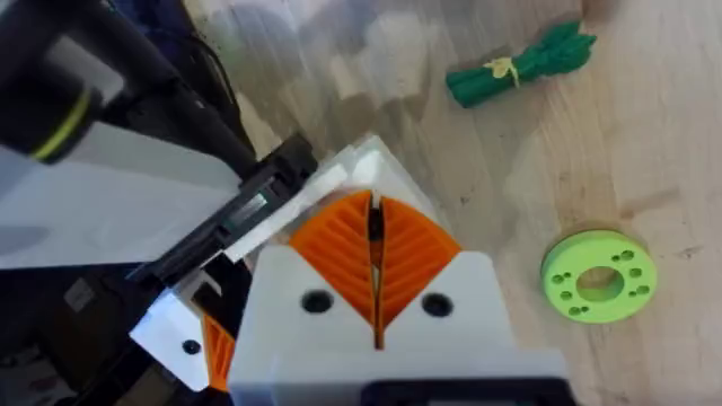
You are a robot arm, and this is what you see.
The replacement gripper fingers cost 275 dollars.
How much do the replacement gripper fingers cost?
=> The replacement gripper fingers cost 275 dollars.
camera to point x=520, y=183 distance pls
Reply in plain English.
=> From where the picture was taken, point x=520, y=183 is about 13.8 in away.
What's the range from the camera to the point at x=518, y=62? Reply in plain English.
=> Along the camera's viewing axis, the point at x=518, y=62 is 11.7 in out.
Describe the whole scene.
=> A close view looks past a white gripper with orange ribbed fingers onto a pale wooden surface. On the right are a dark green bundle tied with a yellowish band and a lime green disc with a central hole and smaller holes around it. Black and white equipment fills the left side, including what looks like part of another gripper with orange fingers.
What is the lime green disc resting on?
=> A light wooden surface
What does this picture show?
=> A white gripper with orange ribbed fingers is held over a light wooden surface with a green tied bundle and a lime green disc on it.
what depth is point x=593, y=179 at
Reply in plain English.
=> The estimated depth of point x=593, y=179 from the camera is 13.3 in.
